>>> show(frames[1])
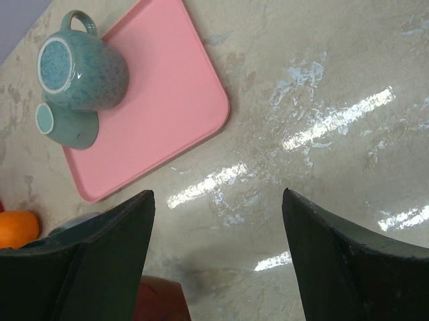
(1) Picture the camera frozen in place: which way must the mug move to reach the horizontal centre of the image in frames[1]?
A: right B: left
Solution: A
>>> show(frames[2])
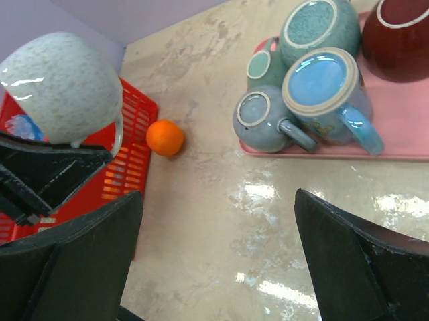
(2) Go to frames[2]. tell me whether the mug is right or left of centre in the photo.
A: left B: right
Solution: B
